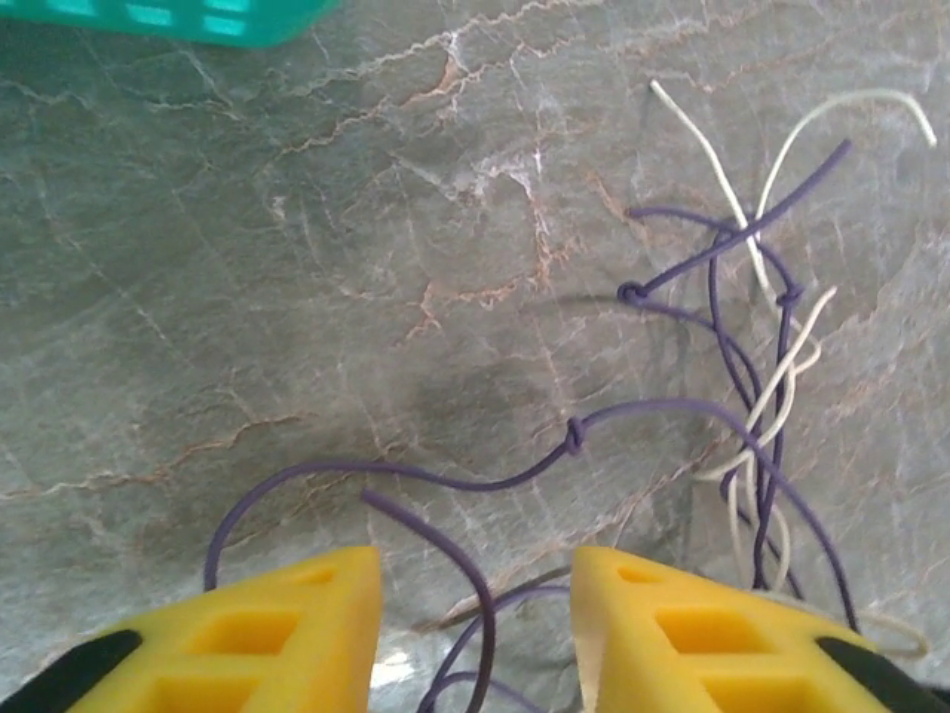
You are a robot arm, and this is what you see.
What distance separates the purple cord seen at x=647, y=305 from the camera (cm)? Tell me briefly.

Its depth is about 15.3 centimeters.

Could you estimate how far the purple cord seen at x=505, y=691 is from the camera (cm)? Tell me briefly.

Maybe 13.8 centimeters.

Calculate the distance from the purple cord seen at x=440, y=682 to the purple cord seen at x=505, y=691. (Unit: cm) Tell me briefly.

They're about 1.8 centimeters apart.

